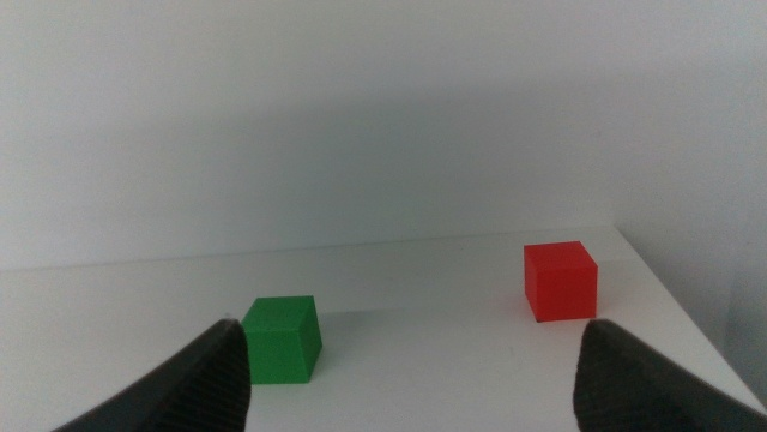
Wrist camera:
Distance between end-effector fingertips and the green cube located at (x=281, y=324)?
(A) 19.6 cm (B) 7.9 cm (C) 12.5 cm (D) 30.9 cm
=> D
